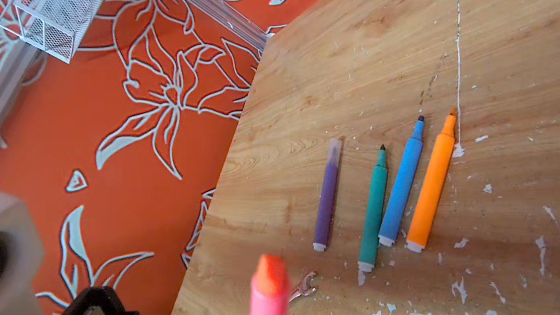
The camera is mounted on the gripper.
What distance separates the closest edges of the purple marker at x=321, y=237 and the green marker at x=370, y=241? 0.062 m.
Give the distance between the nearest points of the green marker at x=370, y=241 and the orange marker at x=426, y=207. 0.039 m.
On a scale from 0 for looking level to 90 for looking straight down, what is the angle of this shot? 27°.
